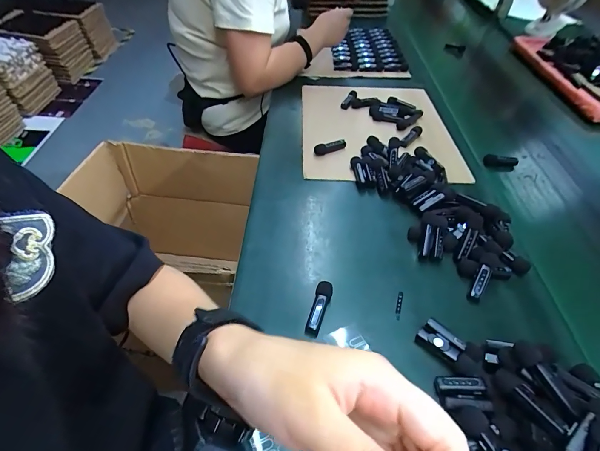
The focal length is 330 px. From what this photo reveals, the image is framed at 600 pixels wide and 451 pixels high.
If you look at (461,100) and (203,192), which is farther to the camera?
(461,100)

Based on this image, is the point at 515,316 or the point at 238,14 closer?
the point at 515,316

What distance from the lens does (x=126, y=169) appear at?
774 mm

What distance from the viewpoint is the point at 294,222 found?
0.489 metres

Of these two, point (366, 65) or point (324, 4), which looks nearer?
point (366, 65)

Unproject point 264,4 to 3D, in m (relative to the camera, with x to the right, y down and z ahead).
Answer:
(-0.073, -0.456, 0.676)

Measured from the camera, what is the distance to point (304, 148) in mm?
616

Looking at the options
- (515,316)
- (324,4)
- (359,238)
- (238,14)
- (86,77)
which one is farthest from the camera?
(86,77)

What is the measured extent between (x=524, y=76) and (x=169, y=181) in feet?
3.762

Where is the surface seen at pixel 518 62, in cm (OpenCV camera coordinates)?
(70.1, -52.4, 104.8)

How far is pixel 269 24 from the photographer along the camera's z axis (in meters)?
0.694

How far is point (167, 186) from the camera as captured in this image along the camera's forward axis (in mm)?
822

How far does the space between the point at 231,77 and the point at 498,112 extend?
0.957 m

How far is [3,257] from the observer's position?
0.651 feet

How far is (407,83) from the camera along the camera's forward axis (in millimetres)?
825

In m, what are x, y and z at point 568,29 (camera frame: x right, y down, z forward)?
(1.111, -0.810, 1.350)

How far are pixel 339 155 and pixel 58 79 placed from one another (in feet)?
8.272

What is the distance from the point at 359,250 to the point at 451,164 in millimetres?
258

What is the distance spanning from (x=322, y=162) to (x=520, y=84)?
0.922m

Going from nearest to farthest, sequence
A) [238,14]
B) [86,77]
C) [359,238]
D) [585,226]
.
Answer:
[359,238]
[238,14]
[585,226]
[86,77]

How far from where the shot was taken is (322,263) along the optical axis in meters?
0.446

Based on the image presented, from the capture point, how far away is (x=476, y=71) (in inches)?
43.67

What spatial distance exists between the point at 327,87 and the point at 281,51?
14.0 centimetres
